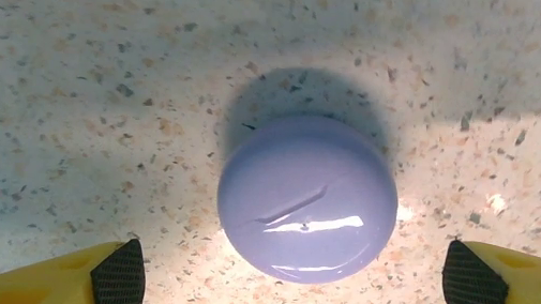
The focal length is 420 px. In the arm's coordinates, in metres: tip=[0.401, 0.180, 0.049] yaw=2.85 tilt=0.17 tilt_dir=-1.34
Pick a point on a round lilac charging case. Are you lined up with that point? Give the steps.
Round lilac charging case: pixel (306, 197)
Going straight down, the gripper lands at: (297, 221)
Error right in the picture ≈ 0.003 m
Error up in the picture ≈ 0.006 m
Picture right, in the arm's axes = (cos(yaw), sin(yaw)) = (cos(2.85), sin(2.85)) = (-0.958, 0.287)
Picture up, in the arm's axes = (-sin(yaw), cos(yaw)) = (-0.287, -0.958)
Move = error right × picture right + error up × picture up = 0.003 × (-0.958, 0.287) + 0.006 × (-0.287, -0.958) = (-0.005, -0.005) m
Target = tip + move = (0.401, 0.180) + (-0.005, -0.005) = (0.396, 0.175) m
Distance to move = √((-0.005)² + (-0.005)²) = 0.007 m
Lined up (within 0.02 m)? 0.007 < 0.02, so yes
